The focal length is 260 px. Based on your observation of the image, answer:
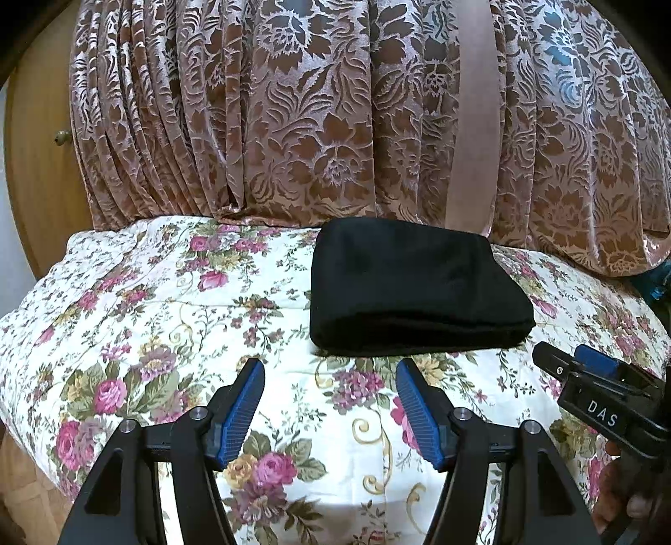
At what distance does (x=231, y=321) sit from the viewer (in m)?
0.314

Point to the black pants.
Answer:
(415, 289)

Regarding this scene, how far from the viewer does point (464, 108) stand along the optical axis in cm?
34.2

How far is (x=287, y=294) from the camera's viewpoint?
0.359 metres

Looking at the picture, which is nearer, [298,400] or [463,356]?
[298,400]

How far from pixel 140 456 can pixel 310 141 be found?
1.655 ft

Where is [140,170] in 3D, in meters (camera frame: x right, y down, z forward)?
(-0.462, -0.297, 0.449)

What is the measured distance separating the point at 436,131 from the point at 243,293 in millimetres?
508

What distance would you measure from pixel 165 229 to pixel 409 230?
21.18 inches

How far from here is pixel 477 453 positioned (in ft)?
0.171

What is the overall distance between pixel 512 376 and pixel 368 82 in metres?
0.502

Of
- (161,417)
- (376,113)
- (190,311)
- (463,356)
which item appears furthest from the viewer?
(376,113)

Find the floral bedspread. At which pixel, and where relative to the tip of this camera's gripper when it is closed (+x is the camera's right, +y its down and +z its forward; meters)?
(168, 319), offset (-0.233, 0.004, 0.188)

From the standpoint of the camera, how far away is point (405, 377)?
102 mm

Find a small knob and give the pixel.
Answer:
(63, 136)

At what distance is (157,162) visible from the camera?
0.453 m

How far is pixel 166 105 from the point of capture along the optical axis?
0.352 metres

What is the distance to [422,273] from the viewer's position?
0.313m

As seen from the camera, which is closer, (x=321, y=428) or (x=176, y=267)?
(x=321, y=428)

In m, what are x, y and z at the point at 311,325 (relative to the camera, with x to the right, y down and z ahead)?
(-0.018, 0.032, 0.250)
